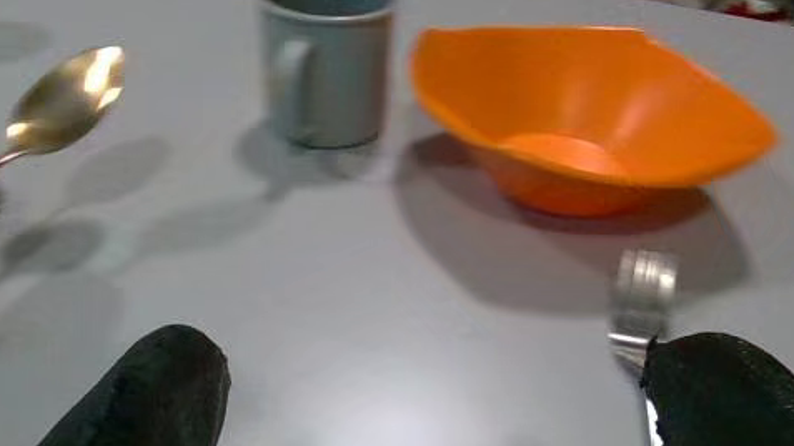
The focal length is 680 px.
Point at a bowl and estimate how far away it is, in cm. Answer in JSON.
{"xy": [585, 118], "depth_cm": 43.4}
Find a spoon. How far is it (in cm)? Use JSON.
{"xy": [75, 94], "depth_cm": 31.6}
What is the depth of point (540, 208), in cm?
37.5
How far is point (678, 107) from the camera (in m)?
0.405
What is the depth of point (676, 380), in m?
0.092
